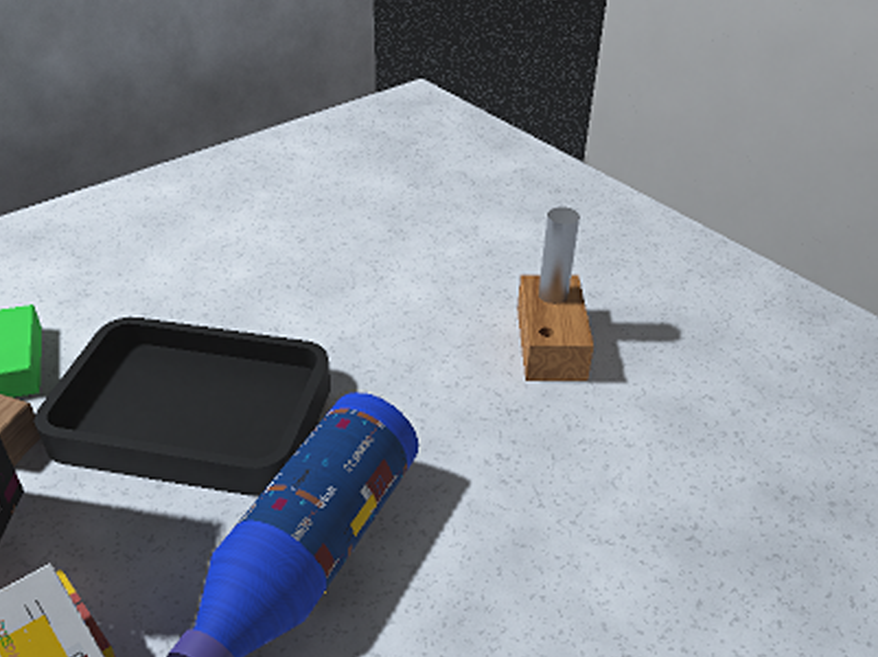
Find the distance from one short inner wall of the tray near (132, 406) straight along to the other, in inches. 5.8
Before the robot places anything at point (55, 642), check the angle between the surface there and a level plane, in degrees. 32
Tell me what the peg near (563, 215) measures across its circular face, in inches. 0.8
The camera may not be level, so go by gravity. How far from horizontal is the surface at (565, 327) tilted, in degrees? 0
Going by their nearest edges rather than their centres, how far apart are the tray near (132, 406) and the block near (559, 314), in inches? 5.1
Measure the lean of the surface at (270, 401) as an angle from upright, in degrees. 90
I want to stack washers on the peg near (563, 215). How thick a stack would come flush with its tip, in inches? 2.5
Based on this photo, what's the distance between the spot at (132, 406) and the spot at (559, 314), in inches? 11.3
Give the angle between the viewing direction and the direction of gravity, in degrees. 52
